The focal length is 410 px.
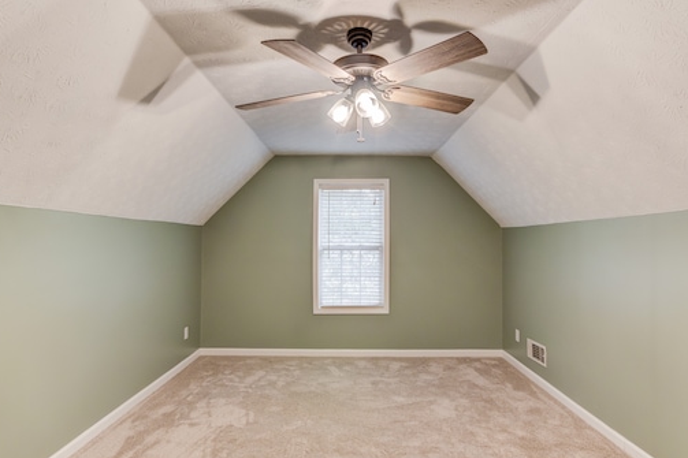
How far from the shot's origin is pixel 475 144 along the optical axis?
145 inches

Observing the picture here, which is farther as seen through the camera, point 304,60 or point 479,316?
point 479,316

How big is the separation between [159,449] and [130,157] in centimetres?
190

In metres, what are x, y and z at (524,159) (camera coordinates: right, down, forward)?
(1.42, -0.54, 3.22)

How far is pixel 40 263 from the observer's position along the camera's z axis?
2423 millimetres

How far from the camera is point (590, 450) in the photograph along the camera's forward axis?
104 inches

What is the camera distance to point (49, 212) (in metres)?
2.50

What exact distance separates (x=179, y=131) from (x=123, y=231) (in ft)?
3.32

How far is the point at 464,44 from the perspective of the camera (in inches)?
62.1

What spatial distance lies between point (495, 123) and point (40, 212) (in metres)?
3.07

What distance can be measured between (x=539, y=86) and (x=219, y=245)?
12.5 feet

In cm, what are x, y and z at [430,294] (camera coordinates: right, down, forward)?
(103, 79, 490)

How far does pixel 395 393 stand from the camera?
12.1 feet

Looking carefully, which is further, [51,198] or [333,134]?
[333,134]

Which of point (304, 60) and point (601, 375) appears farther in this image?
point (601, 375)

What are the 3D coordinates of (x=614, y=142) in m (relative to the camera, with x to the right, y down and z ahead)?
(1.52, -0.48, 2.30)

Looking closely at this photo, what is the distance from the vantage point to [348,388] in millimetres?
3799

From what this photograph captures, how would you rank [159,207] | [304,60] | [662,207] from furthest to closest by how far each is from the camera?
[159,207] → [662,207] → [304,60]

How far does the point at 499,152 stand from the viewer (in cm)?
345

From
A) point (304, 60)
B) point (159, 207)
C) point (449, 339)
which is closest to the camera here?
point (304, 60)

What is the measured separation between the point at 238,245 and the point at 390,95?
10.8ft

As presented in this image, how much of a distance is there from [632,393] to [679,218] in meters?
1.17

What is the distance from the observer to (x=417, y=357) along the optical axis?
4.81 m
